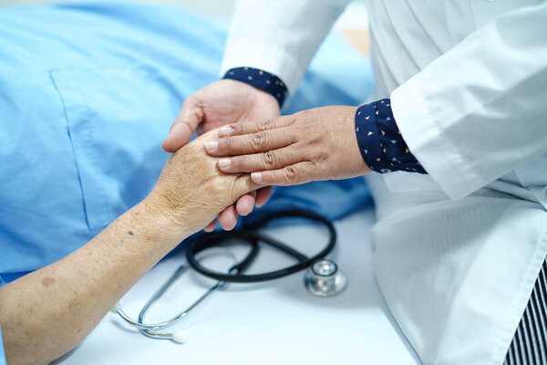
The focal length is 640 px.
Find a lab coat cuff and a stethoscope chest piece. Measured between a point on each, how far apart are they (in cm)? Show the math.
Lab coat cuff: at (432, 140), depth ≈ 62.5 cm
Stethoscope chest piece: at (325, 278), depth ≈ 73.8 cm
Difference across the image ≈ 17.9 cm
Depth difference = 73.8 - 62.5 = 11.3 cm
Distance = sqrt(difference across the image^2 + depth difference^2) = sqrt(17.9^2 + 11.3^2) = 21.2 cm
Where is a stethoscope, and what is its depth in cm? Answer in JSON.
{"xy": [314, 277], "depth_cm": 74.6}
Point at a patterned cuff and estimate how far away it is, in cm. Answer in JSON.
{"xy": [383, 140], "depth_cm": 64.6}
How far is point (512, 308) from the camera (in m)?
0.608
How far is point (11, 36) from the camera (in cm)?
76.9
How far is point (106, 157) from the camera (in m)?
0.731
